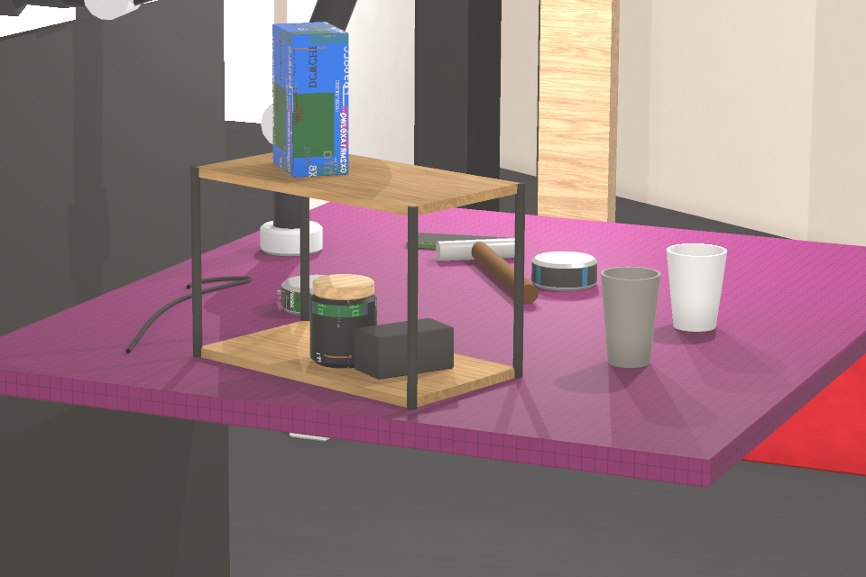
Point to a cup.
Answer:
[630,314]

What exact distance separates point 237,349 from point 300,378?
128 mm

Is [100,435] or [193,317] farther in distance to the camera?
[100,435]

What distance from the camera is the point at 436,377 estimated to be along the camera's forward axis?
10.284 ft

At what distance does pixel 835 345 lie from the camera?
3330 millimetres

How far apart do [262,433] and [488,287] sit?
5.879 ft

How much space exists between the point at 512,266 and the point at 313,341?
616mm

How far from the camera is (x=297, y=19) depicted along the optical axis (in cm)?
512.3

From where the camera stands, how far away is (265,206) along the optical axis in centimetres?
744.3

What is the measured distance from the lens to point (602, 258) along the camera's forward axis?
3.788m

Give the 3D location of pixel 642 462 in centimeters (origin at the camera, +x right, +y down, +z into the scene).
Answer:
(21.7, 18.1, 289.5)

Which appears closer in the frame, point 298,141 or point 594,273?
point 298,141

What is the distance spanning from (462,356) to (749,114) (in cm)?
403.6

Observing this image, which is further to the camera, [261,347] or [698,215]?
[698,215]

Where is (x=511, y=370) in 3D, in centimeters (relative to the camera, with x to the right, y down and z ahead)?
(8.8, 9.2, 316.9)

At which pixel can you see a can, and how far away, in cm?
[564, 270], 358.9 cm

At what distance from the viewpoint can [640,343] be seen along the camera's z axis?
321.7 cm

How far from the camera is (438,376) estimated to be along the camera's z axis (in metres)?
3.138

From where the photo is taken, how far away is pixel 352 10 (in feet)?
12.231
